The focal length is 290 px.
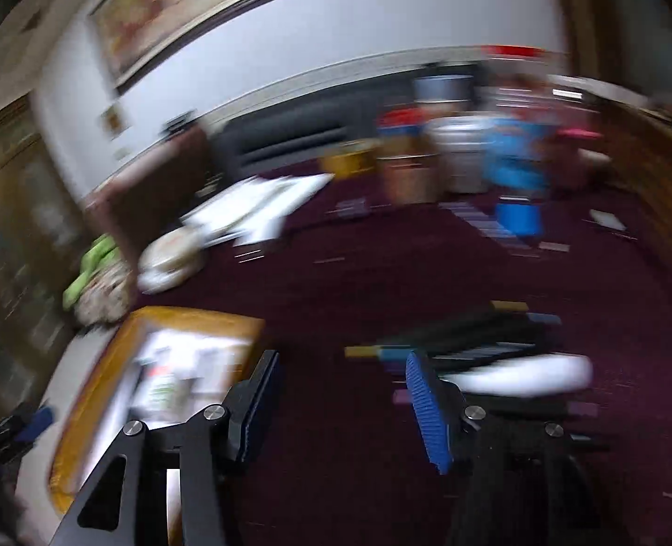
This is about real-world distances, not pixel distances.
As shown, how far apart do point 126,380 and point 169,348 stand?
0.089 m

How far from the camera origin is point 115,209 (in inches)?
40.19

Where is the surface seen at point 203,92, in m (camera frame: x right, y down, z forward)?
(-0.867, -1.193, 1.463)

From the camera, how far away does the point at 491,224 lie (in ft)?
1.077

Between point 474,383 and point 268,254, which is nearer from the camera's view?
point 474,383

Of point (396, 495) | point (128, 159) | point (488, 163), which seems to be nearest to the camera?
point (396, 495)

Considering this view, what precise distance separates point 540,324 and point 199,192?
1.713m

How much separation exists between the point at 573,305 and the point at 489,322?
0.104 meters

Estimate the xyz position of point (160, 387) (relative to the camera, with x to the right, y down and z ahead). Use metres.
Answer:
(-0.209, 0.133, 0.275)

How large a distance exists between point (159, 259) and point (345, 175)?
37.6 cm

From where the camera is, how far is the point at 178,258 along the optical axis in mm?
433

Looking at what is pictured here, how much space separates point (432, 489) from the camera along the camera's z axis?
14.9 cm

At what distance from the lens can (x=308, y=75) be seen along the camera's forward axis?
1365 mm

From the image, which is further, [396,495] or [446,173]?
[446,173]

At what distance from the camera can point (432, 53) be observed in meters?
1.144

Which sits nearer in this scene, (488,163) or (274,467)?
(274,467)

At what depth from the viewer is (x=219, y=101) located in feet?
4.965

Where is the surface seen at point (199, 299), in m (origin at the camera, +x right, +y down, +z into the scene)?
(-0.199, 0.037, 0.384)

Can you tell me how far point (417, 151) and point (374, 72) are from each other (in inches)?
52.58

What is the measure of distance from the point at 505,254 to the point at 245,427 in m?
0.314

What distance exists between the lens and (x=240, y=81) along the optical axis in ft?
4.644

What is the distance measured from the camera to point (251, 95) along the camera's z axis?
1.478m

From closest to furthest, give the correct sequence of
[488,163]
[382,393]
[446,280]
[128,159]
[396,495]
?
[396,495]
[382,393]
[446,280]
[488,163]
[128,159]
